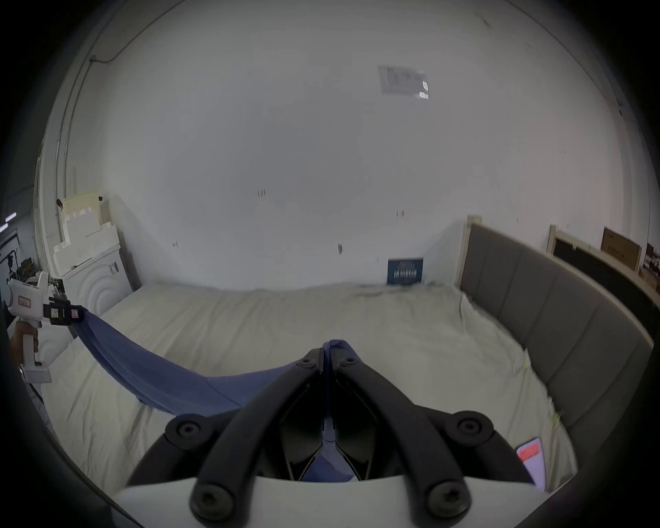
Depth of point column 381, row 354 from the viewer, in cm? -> about 48.9 cm
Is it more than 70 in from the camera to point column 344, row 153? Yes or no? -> no
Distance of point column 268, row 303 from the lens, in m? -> about 0.802 m
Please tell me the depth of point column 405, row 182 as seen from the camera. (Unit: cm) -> about 74.5 cm
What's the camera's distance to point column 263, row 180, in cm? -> about 78.2 cm
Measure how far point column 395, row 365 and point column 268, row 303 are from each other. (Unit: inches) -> about 22.4 in
